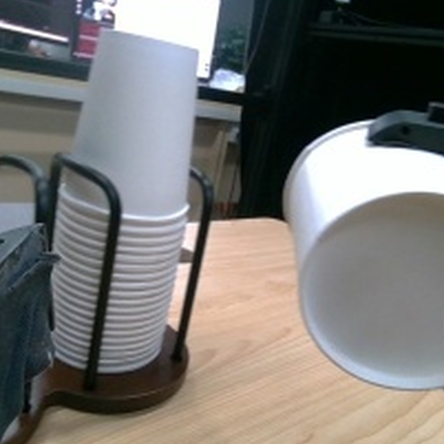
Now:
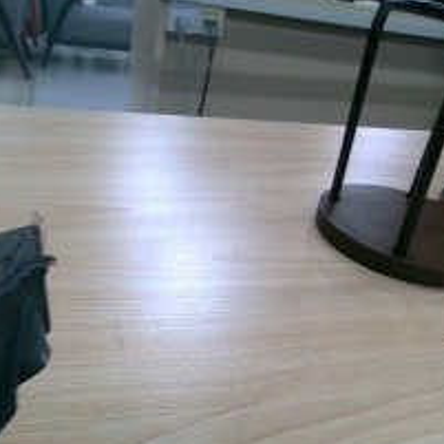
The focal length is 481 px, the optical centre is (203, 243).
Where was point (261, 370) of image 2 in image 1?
out of view
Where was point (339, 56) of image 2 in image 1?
hidden
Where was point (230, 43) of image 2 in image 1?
out of view
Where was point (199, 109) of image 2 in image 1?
out of view
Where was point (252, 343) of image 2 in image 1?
out of view
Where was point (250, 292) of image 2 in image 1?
out of view
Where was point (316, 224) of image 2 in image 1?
out of view
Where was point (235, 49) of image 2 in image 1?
out of view
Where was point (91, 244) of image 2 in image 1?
out of view
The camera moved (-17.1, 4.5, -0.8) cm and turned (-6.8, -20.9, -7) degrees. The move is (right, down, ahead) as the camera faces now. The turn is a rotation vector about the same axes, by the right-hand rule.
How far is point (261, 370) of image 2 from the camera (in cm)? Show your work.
In image 1: out of view, so can't triangulate
Estimated depth: about 18.3 cm
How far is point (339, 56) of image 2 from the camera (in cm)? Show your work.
In image 1: hidden, so can't triangulate
Estimated depth: about 158.8 cm
